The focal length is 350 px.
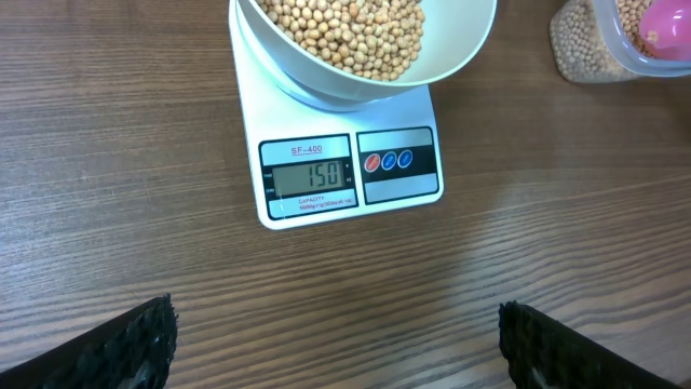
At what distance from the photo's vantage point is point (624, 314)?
14.15 inches

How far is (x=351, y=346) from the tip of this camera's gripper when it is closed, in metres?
0.187

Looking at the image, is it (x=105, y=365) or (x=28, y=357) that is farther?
(x=28, y=357)

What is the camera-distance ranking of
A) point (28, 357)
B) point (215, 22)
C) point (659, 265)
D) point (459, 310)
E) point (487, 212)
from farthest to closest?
point (659, 265)
point (487, 212)
point (459, 310)
point (215, 22)
point (28, 357)

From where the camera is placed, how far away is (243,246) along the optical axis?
24.9 cm

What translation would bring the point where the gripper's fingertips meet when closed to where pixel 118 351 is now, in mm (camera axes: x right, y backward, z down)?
(-47, 23, -1)

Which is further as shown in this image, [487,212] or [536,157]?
[536,157]

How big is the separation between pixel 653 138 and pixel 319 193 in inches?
16.59

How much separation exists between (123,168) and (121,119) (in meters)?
0.034

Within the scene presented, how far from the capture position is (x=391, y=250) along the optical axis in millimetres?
285

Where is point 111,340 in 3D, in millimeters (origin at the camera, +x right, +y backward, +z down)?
(-48, -70, 29)

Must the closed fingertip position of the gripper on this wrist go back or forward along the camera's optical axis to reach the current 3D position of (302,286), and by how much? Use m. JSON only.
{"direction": "forward", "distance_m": 0.163}

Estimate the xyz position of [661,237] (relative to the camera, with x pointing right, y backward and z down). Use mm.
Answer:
(357, -394, 47)

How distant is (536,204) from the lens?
340 mm

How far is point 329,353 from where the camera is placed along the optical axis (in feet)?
0.848

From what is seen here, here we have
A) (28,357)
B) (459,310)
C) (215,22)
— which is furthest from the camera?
(459,310)

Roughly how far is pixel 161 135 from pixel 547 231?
0.348 meters

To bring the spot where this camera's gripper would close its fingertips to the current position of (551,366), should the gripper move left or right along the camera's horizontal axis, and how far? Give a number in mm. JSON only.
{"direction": "right", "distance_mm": 46}

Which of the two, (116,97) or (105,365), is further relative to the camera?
(116,97)

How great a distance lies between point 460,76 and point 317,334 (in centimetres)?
26.2

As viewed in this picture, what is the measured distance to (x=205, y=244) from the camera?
0.241 m

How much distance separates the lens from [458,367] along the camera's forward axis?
0.290 metres

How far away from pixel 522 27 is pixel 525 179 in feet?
0.541

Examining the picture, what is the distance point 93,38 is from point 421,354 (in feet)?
1.096

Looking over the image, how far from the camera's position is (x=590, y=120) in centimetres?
38.1

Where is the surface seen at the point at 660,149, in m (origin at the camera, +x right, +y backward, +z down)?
(0.374, -0.413, -0.055)

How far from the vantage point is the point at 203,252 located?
240mm
